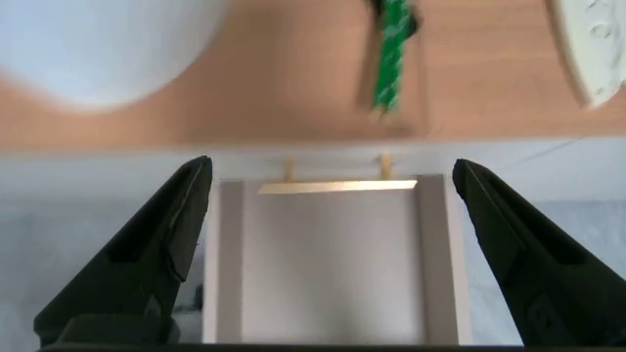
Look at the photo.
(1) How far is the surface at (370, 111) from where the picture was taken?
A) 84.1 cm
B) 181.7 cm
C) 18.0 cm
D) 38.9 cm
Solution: C
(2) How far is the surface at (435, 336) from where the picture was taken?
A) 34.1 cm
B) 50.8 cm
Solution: B
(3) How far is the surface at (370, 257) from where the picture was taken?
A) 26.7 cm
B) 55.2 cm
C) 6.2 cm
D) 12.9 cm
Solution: B
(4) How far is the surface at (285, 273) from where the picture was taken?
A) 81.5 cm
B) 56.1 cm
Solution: B
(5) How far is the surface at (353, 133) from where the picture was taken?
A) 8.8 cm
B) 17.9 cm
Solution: B
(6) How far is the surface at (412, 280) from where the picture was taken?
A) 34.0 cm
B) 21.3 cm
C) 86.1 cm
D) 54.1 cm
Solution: D
